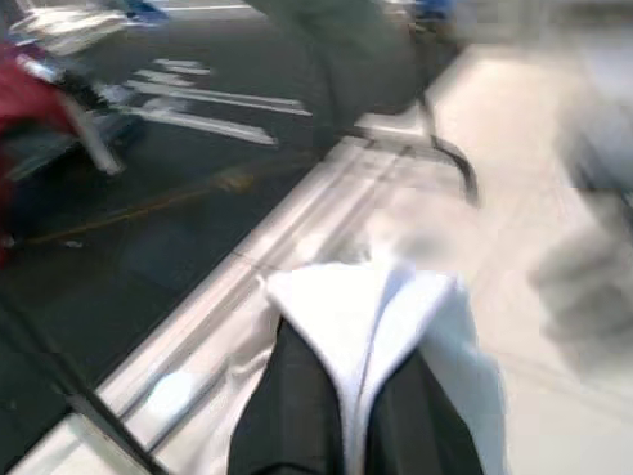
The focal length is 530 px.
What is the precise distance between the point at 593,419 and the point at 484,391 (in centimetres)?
95.7

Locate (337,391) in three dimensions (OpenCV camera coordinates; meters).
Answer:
(0.003, 0.022, 0.072)

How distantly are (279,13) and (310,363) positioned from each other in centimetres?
103.1

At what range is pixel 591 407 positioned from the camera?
3.032 ft

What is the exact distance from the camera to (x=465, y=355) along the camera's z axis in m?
0.11

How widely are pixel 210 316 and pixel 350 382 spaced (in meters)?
1.17

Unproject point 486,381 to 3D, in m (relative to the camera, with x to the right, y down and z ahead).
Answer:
(0.037, 0.031, 0.113)

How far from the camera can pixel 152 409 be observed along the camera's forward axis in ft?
3.41

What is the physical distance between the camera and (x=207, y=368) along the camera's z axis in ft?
3.60

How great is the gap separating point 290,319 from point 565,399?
1006 millimetres

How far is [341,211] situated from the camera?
144.1cm

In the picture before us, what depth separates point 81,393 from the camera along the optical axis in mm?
746

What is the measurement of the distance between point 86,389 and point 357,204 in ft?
2.96

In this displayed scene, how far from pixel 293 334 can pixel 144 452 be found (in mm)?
865

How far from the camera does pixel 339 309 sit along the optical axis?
8.5 centimetres

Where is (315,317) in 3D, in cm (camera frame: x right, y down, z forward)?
(0.0, 1.3, 8.3)

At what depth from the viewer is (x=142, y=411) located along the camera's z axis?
3.410 ft

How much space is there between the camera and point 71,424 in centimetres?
105.8
